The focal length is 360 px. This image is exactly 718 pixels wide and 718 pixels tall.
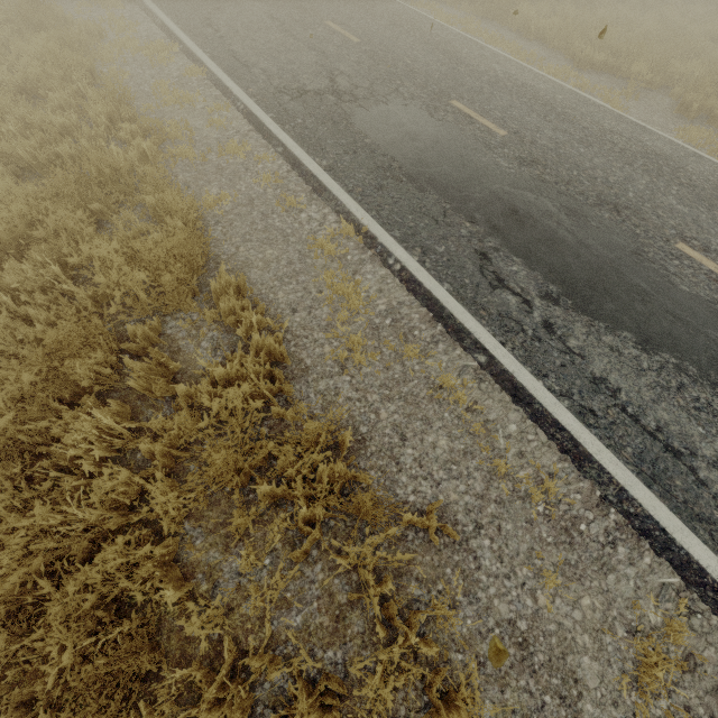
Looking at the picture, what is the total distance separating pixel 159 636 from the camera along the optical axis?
270 cm

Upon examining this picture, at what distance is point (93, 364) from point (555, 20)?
14.9 meters

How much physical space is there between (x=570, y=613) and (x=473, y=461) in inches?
52.5

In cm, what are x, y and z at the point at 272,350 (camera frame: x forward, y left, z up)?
(377, 91, 9)

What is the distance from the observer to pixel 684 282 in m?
4.78

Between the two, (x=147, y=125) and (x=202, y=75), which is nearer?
(x=147, y=125)

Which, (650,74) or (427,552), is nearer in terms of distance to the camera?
(427,552)

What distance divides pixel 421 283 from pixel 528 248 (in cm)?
171

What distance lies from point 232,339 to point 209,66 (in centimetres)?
721

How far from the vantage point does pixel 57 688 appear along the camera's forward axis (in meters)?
2.40

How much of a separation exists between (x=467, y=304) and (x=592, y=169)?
166 inches

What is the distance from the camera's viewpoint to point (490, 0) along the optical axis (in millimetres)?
11414

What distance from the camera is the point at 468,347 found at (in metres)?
4.16

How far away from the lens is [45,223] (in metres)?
4.08

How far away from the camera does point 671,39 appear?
10.9m

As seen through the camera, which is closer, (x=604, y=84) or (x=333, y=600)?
(x=333, y=600)

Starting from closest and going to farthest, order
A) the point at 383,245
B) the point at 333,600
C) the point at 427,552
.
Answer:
the point at 333,600 < the point at 427,552 < the point at 383,245

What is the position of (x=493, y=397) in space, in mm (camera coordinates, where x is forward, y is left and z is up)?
(3861, -1442, -416)

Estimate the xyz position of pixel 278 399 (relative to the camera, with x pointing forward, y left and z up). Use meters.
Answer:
(3.69, 0.82, -0.42)

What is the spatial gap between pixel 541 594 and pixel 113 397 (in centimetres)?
433

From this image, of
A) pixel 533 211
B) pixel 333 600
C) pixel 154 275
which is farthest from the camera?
pixel 533 211

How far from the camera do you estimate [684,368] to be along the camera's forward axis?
402 cm

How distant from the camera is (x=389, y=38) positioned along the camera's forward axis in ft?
29.9
